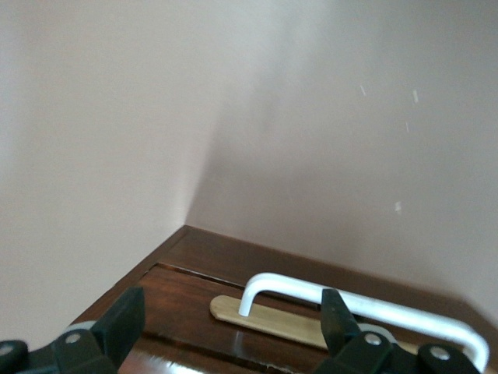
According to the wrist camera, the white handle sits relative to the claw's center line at 0.031m down.
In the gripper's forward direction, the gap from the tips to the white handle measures 0.031m.
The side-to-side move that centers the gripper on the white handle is 0.137m to the right.
